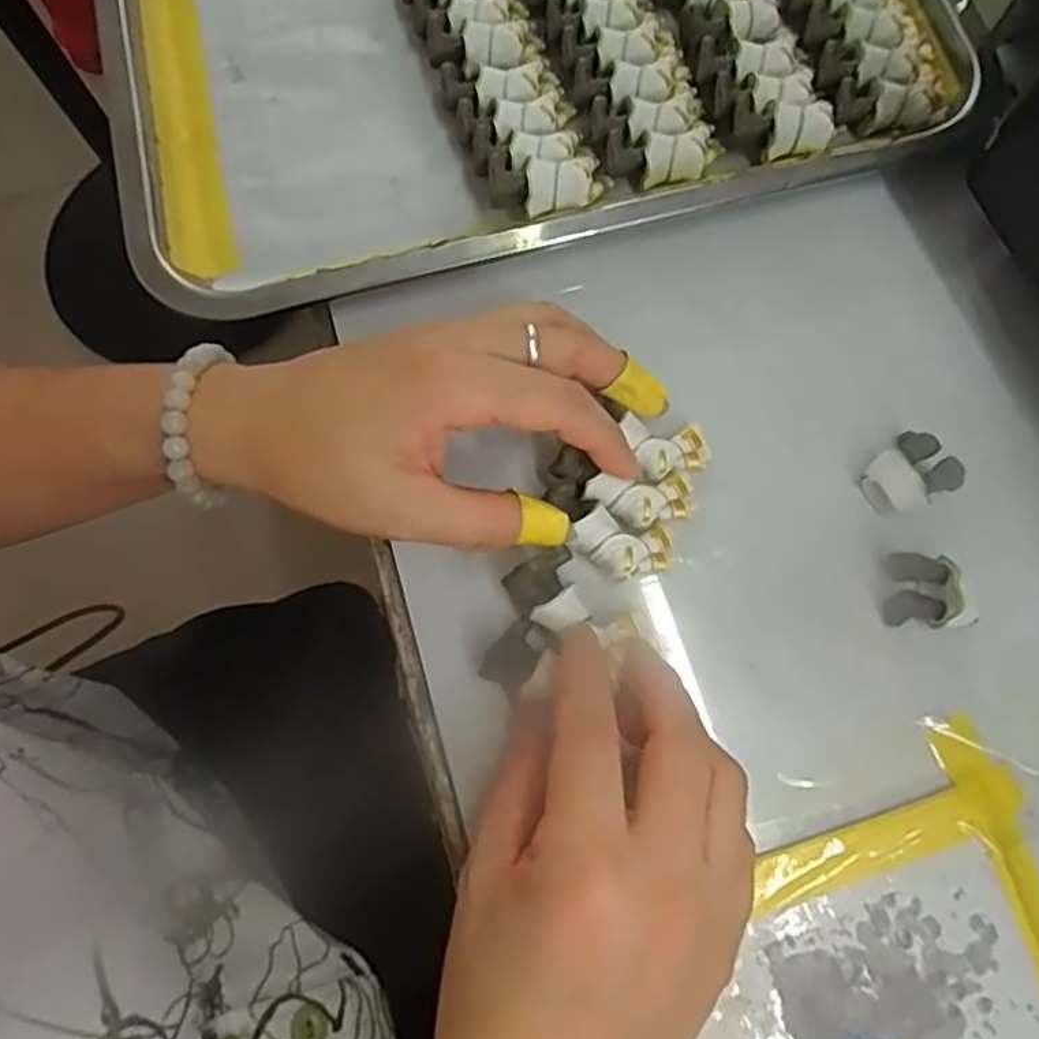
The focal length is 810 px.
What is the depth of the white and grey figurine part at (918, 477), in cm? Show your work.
Endpoints: (871, 505), (941, 442)
Real size ≈ 3.3 cm
Apparent size = √((941 - 871)² + (505 - 442)²) = 94 px
Distance from the camera = focal length · real size / apparent size = 810 · 3.3 / 94 = 28.4 cm
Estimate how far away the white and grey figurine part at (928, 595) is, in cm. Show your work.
Endpoints: (880, 613), (975, 613)
Real size ≈ 3.3 cm
Apparent size = 975 - 880 = 95 px
Distance from the camera = focal length · real size / apparent size = 810 · 3.3 / 95 = 28.1 cm
